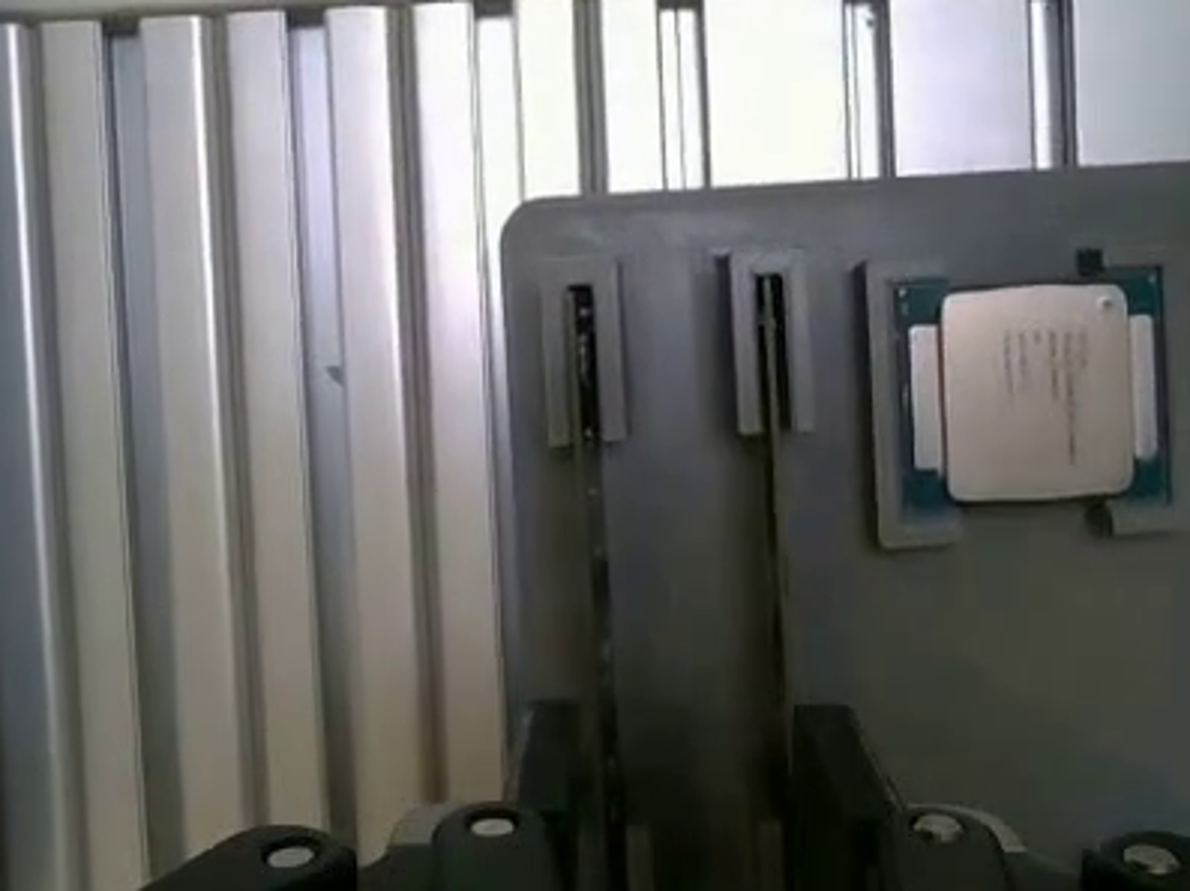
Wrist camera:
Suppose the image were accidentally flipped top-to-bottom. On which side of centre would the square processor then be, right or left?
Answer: right
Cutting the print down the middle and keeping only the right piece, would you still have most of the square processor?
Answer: yes
